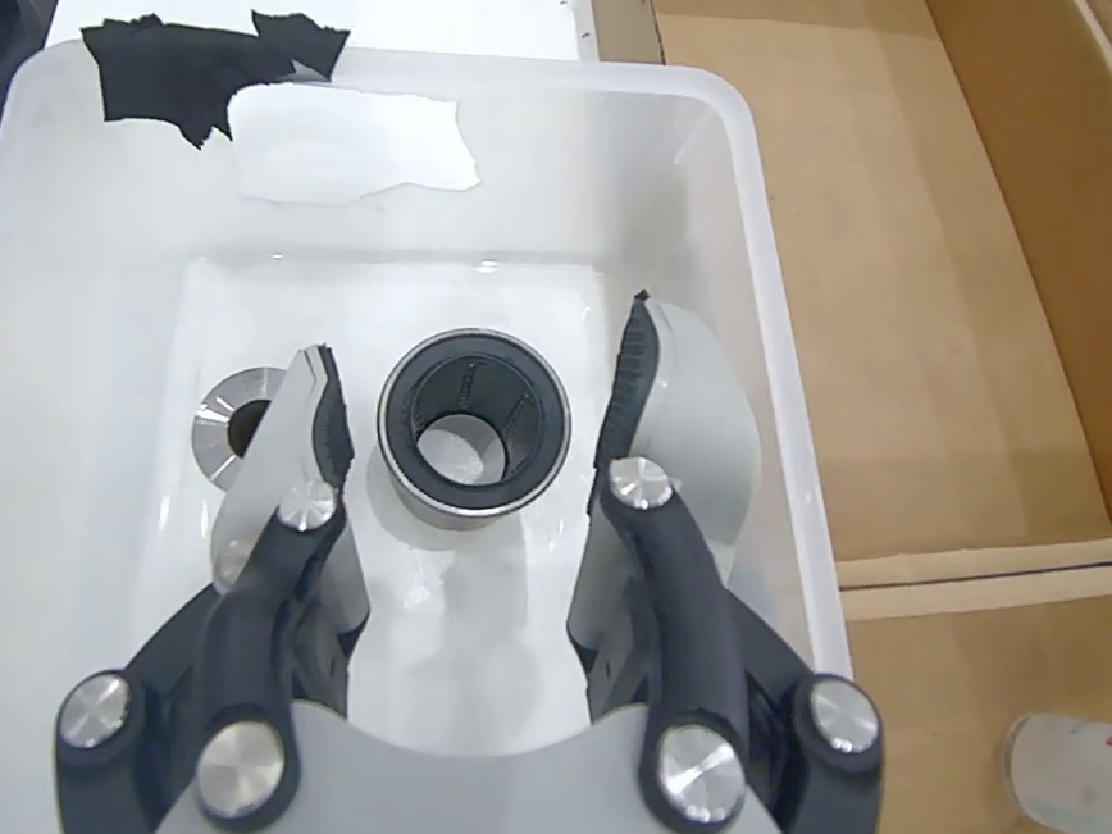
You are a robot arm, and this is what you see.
<question>Can I get the width of the upright black bushing?
Options: 8.7 centimeters | 1.7 centimeters | 5.1 centimeters | 3.0 centimeters</question>
<answer>5.1 centimeters</answer>
<question>How far off is the upright black bushing seen at x=538, y=441 from the cardboard boxes seen at x=980, y=237?
Options: 18.6 centimeters | 26.8 centimeters</question>
<answer>26.8 centimeters</answer>
<question>I'd like to know which is nearer the camera: the cardboard boxes or the upright black bushing.
Options: the upright black bushing | the cardboard boxes</question>
<answer>the upright black bushing</answer>
